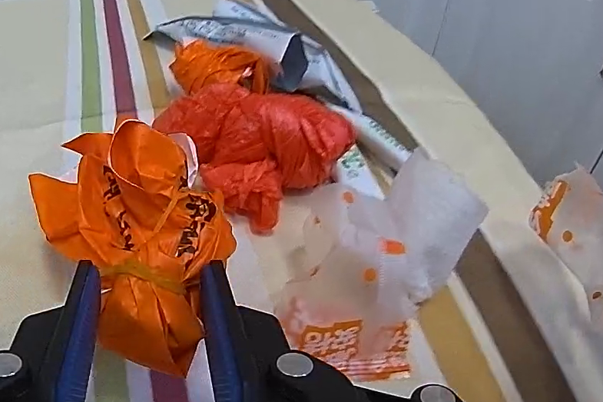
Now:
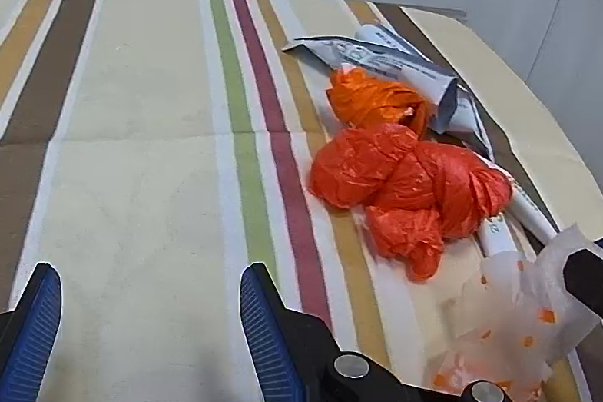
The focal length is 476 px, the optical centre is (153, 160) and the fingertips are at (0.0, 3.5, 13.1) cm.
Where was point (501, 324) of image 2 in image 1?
[333, 259]
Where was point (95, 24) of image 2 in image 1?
out of view
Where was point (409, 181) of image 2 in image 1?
[236, 134]
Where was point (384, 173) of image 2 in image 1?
[212, 131]
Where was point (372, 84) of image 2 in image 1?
[207, 52]
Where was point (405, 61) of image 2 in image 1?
[251, 27]
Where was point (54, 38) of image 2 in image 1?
out of view
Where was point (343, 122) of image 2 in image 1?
[187, 93]
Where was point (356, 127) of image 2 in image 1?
[191, 93]
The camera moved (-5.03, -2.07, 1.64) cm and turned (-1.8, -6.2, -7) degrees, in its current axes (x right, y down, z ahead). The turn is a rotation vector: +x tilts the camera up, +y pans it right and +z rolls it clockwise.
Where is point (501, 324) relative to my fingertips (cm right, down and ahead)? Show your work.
Match in image 1: (333, 259)
Lens distortion: too large to triangulate
Depth by eye ≈ 12.3 cm
Right of the camera ≈ 11.9 cm
Down from the camera ≈ 5.6 cm
Offset = (right, down, depth) - fingertips = (11.9, 5.6, 12.3) - (0.0, 3.5, 13.1) = (11.9, 2.1, -0.8) cm
Would the fingertips close on that exact spot? no
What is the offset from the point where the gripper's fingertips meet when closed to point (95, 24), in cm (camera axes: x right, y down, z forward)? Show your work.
Match in image 1: out of view, so can't triangulate
Depth by eye ≈ 35.1 cm
Right of the camera ≈ -4.4 cm
Down from the camera ≈ -10.4 cm
Offset = (right, down, depth) - fingertips = (-4.4, -10.4, 35.1) - (0.0, 3.5, 13.1) = (-4.4, -13.9, 22.0) cm
Would the fingertips close on that exact spot? no
